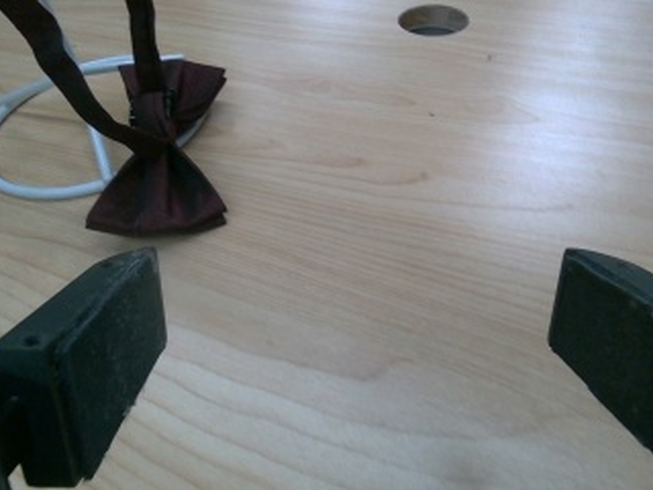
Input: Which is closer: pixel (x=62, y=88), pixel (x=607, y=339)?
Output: pixel (x=607, y=339)
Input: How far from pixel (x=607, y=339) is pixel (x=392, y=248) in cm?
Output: 11.4 centimeters
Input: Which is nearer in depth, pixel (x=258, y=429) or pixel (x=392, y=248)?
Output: pixel (x=258, y=429)
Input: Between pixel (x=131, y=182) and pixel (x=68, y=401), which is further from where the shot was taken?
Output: pixel (x=131, y=182)
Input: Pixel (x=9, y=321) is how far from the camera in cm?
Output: 17.2 centimeters
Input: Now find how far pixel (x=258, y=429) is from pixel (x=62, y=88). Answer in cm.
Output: 14.3 centimeters
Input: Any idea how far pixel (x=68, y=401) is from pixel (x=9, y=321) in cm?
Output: 14.1 centimeters
